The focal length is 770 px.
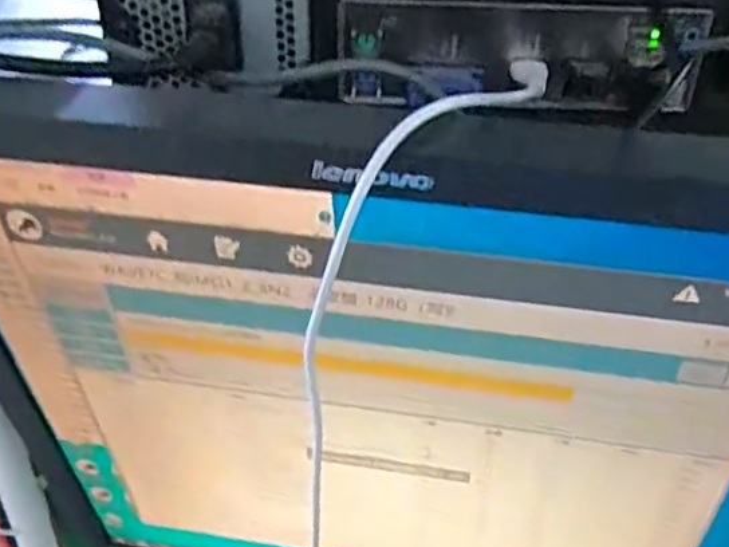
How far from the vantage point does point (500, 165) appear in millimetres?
239

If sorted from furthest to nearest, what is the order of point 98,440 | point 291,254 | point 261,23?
point 98,440 > point 261,23 > point 291,254

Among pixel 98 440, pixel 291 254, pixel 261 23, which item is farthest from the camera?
pixel 98 440

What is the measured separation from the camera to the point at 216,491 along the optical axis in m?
0.40

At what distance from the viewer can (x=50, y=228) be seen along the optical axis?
0.29 m

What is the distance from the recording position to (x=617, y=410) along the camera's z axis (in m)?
0.29

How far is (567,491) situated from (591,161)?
0.16m

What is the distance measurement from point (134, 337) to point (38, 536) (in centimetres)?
21.6

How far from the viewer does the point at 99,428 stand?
37.9 centimetres

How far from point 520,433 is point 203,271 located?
14.2cm

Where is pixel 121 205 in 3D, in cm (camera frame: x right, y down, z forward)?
(-8.4, -2.2, 27.6)

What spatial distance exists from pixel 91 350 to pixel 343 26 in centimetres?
17.6

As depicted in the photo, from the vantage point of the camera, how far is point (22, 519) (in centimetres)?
45.2

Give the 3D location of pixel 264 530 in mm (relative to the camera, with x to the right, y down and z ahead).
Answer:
(-53, 140, 412)

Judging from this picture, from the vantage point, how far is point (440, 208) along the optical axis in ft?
0.79

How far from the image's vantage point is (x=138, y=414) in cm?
37.4

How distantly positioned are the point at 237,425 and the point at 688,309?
0.676 feet

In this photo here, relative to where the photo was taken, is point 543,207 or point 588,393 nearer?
point 543,207

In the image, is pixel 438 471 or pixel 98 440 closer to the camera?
pixel 438 471

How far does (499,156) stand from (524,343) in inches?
2.97

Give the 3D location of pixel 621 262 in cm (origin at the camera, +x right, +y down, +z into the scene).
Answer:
(8.2, -0.3, 24.4)

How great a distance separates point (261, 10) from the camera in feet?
1.11

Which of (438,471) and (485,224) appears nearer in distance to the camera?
(485,224)
